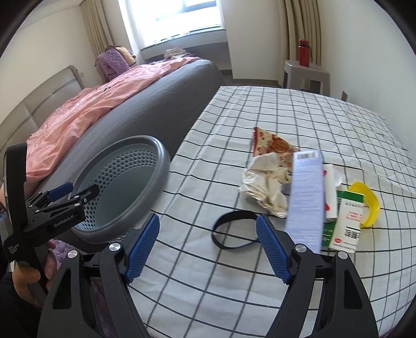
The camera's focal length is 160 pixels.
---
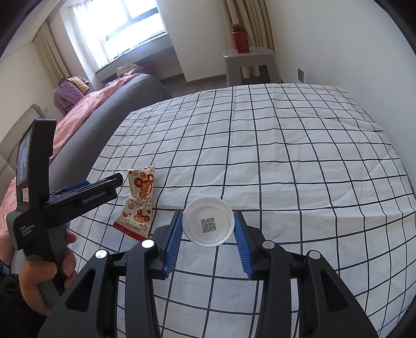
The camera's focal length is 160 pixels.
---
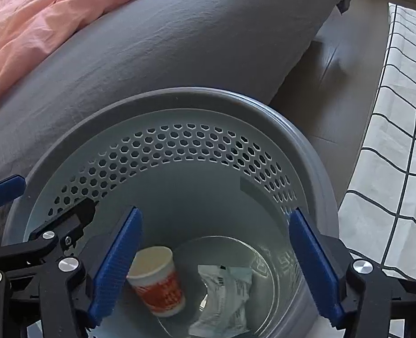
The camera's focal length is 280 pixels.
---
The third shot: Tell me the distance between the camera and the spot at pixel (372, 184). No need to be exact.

approximately 7 inches

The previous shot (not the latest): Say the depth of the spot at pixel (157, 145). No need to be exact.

approximately 12 inches

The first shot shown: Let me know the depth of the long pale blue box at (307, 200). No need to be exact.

approximately 6 inches

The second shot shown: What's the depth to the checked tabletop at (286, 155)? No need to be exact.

approximately 8 inches

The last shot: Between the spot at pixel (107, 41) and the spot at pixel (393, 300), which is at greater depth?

the spot at pixel (107, 41)

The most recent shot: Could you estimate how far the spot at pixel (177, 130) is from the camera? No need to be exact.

approximately 11 inches

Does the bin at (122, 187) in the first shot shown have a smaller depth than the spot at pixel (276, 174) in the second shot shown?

no

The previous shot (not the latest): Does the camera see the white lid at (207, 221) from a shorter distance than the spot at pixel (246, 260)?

no

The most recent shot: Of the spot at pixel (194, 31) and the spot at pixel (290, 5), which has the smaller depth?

the spot at pixel (194, 31)

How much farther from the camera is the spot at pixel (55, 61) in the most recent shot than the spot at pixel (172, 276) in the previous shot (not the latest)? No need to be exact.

7 inches

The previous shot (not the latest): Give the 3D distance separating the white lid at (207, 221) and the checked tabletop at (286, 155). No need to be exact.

approximately 6 inches

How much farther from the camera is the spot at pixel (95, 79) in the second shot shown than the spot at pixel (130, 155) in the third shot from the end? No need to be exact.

53 inches

